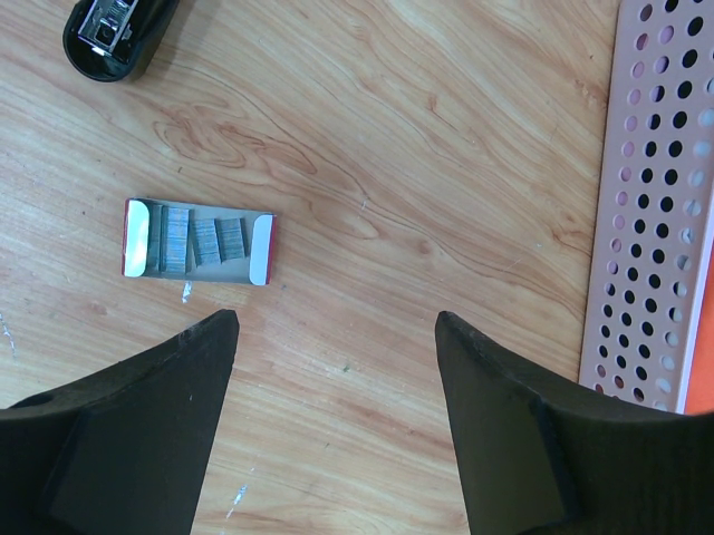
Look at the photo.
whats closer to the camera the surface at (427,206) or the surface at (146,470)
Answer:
the surface at (146,470)
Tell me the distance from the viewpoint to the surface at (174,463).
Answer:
about 9.8 centimetres
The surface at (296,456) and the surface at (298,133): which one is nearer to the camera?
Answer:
the surface at (298,133)
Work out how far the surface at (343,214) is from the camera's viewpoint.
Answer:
about 24.7 centimetres
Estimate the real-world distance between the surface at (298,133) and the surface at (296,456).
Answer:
about 19.7 centimetres
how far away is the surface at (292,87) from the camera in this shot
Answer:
about 22.3 centimetres
